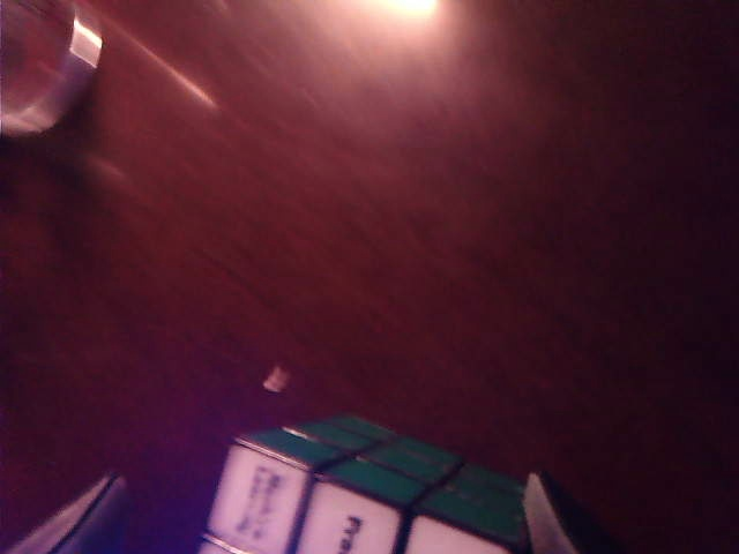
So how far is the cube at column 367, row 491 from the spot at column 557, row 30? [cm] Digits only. 14.3
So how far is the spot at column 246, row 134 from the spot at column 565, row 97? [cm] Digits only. 10.8
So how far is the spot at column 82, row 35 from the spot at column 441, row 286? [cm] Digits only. 18.6
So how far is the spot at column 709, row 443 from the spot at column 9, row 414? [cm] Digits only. 23.1
